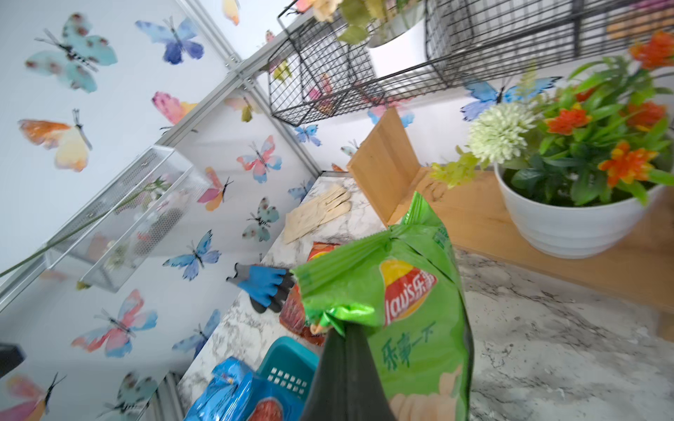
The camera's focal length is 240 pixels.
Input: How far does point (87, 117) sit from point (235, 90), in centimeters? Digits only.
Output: 33.9
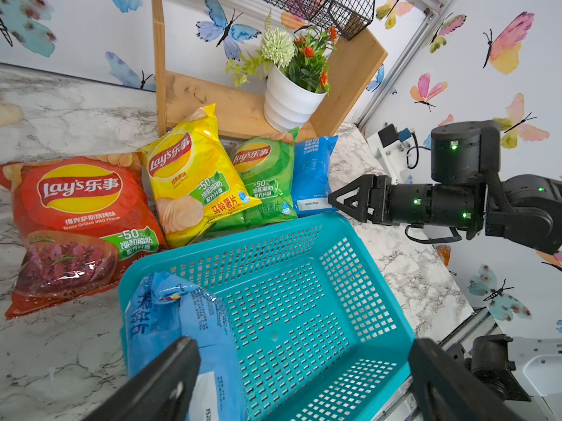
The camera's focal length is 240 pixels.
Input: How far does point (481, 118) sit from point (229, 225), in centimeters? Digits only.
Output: 73.2
